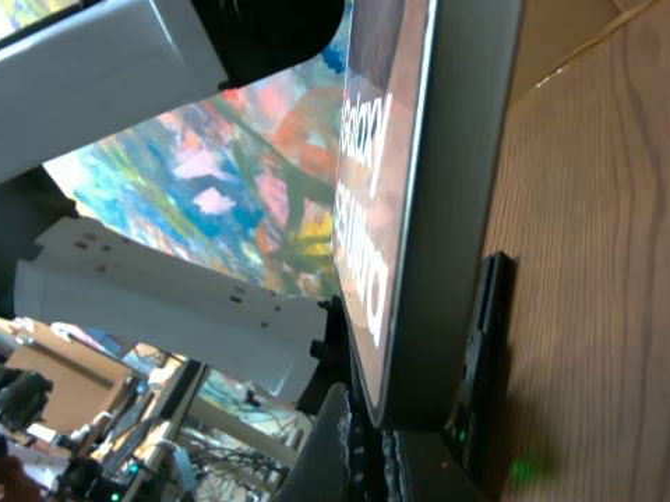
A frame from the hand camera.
est. distance the surface at (517, 110) to the surface at (547, 423): 533 millimetres
est. distance the surface at (521, 307) to the surface at (450, 222): 432 millimetres
est. distance the surface at (665, 367) to the surface at (561, 144): 338 millimetres
farther of the surface at (521, 307) and the surface at (450, 222): the surface at (521, 307)
farther target (the surface at (547, 423), the surface at (304, 215)): the surface at (304, 215)
sensor-to-surface at (665, 367) distance: 287 millimetres
the surface at (517, 110) z-depth: 710 millimetres
